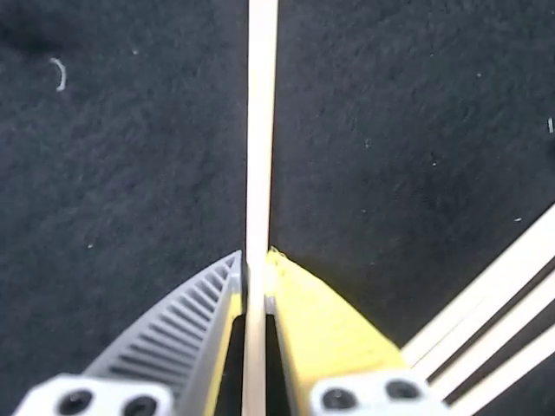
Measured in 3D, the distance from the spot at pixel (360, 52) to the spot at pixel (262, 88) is 30 mm.
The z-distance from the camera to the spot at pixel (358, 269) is 127 mm.
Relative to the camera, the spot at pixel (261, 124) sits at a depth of 116 mm.
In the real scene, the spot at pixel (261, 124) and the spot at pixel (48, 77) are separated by 61 mm, point to point.
